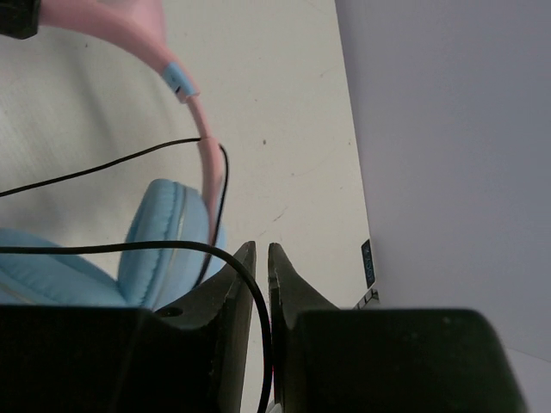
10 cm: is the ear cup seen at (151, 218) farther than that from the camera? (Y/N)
Y
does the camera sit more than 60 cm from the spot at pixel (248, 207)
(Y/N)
N
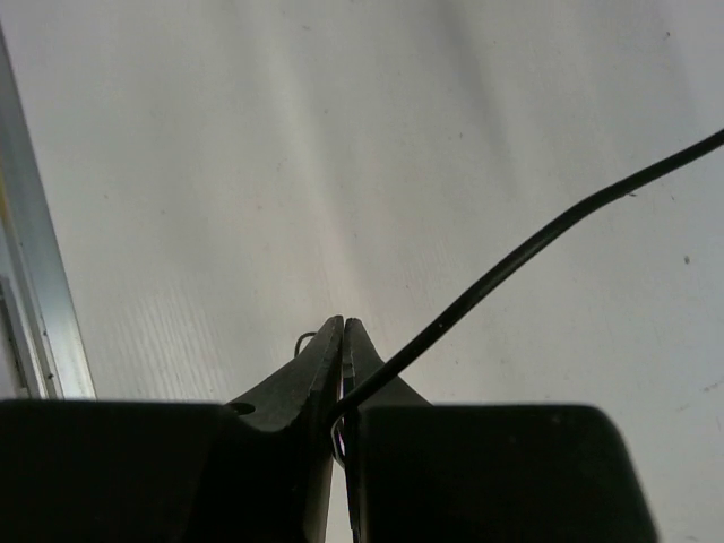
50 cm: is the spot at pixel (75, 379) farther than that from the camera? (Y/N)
N
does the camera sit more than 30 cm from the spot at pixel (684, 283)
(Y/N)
Y
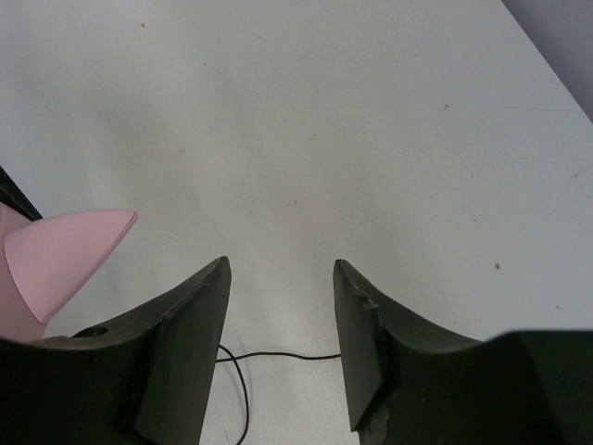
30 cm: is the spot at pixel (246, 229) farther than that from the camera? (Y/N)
Y
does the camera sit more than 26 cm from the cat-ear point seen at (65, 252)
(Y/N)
N
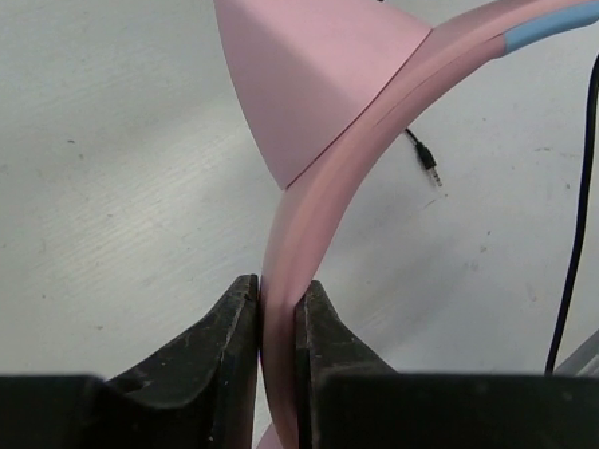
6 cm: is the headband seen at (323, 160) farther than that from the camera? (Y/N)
Y
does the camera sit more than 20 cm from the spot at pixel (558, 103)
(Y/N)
Y
